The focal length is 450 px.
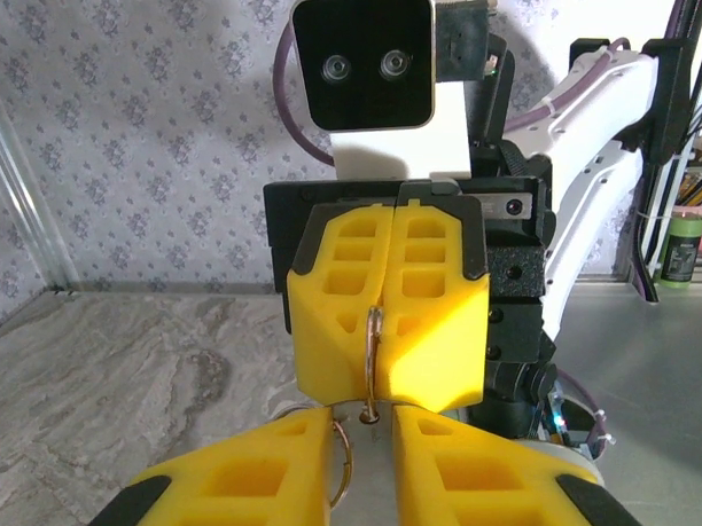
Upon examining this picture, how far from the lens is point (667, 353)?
1.840 feet

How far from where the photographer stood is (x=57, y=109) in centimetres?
71.5

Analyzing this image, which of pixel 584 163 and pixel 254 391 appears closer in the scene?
pixel 584 163

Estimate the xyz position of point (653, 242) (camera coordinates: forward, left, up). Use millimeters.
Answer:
(655, -447, 30)

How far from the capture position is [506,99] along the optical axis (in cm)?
25.2

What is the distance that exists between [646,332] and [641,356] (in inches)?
2.17

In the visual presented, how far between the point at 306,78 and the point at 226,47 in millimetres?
579

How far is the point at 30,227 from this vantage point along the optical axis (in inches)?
31.52

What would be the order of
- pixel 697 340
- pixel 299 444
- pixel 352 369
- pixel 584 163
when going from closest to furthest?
pixel 299 444
pixel 352 369
pixel 584 163
pixel 697 340

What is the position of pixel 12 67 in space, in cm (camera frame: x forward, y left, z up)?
(68.9, 52.0, 30.1)

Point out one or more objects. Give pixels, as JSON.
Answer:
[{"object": "flat silver key", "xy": [372, 476]}, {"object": "keyring", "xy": [372, 348]}]

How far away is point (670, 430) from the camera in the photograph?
46.5cm

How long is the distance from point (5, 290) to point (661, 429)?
0.98 meters

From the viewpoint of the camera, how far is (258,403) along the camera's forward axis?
0.54 metres

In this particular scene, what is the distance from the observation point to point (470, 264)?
0.366ft

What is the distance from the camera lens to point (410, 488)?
6.5 cm

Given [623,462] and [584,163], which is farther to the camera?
[623,462]

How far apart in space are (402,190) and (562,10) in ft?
1.93
